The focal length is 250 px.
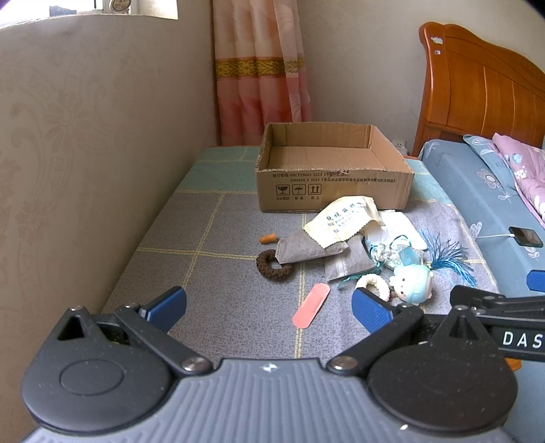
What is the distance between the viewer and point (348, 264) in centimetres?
30.3

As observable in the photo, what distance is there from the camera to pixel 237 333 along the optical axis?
10.20 inches

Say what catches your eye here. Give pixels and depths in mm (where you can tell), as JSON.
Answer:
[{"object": "brown ring", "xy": [273, 266]}, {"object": "grey pouch", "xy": [308, 250], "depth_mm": 310}]

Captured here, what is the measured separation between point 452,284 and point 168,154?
22.07 inches

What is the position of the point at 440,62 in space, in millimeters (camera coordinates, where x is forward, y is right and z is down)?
(787, 801, -776)

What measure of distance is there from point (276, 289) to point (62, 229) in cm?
27.2

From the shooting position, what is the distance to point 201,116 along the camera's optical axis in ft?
2.202

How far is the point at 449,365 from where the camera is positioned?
0.048 m

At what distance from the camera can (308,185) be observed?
0.379m

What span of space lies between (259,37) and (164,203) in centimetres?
61.5

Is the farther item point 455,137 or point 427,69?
point 455,137

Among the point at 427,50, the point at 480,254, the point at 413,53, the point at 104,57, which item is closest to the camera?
the point at 104,57

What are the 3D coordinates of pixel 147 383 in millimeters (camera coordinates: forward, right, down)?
(48, -30, 38)

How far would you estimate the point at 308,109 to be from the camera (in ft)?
3.126

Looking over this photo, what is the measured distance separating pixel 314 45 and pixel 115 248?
3.834 feet

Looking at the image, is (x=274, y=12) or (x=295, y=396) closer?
(x=295, y=396)

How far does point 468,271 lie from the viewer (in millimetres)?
287

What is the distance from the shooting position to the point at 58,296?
0.689ft
